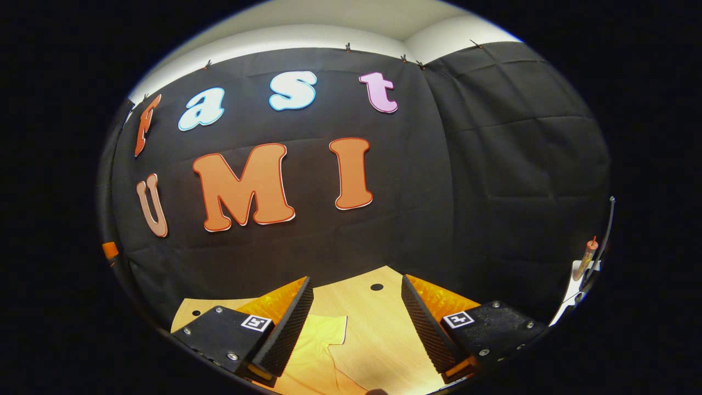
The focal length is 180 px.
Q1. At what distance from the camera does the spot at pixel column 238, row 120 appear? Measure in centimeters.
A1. ~44.8 cm

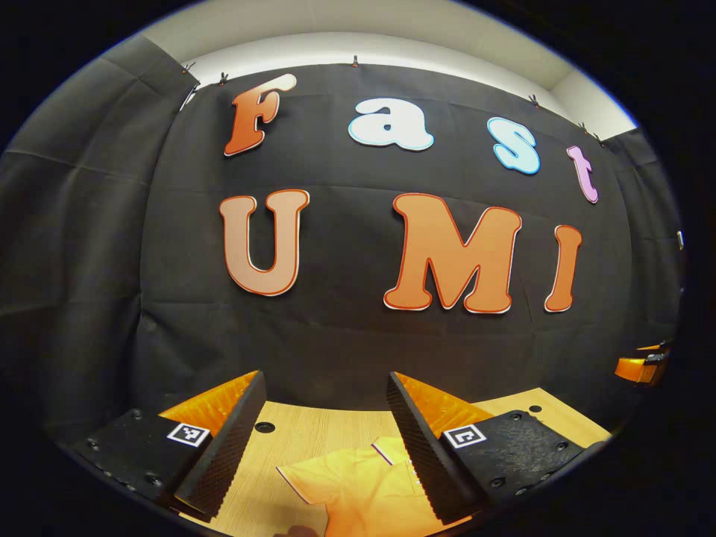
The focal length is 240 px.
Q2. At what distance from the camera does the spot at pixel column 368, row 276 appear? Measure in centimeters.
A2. ~59.6 cm

